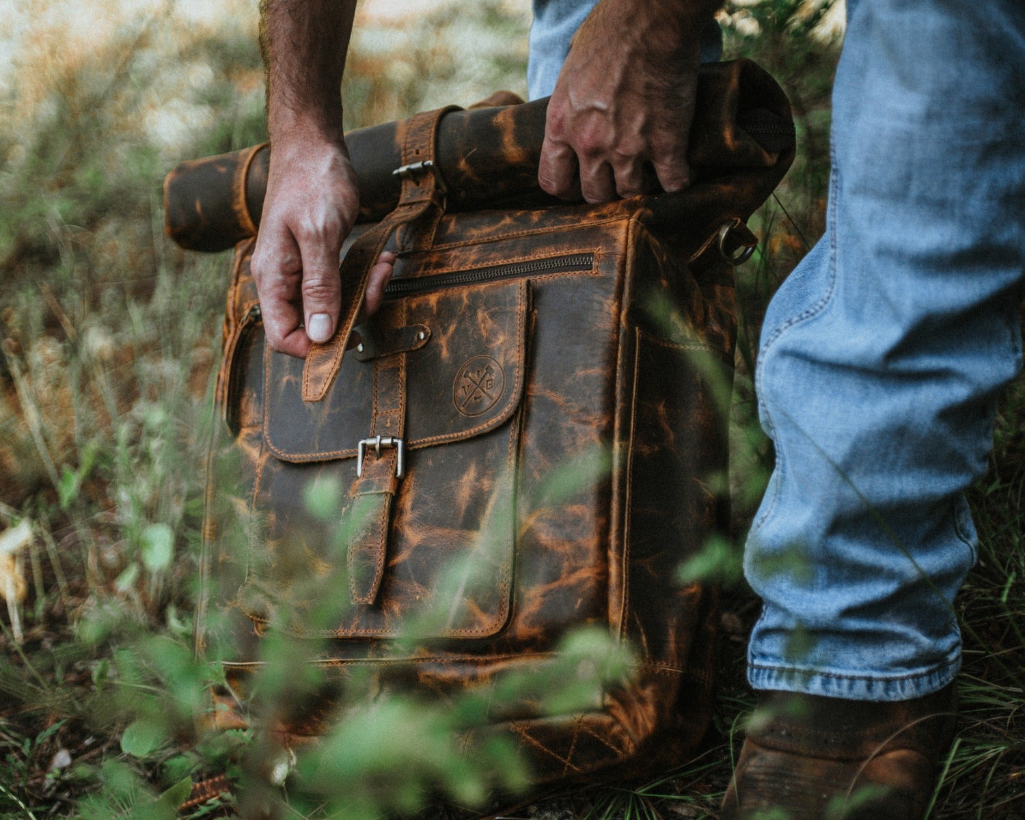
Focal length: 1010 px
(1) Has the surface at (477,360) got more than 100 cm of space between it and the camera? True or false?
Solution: False
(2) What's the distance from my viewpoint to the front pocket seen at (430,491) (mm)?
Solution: Approximately 803 mm
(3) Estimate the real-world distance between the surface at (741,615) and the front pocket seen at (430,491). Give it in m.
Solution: Approximately 0.340 m
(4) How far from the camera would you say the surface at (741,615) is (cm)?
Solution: Approximately 94.8 cm
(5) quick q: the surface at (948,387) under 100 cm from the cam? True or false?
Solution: True
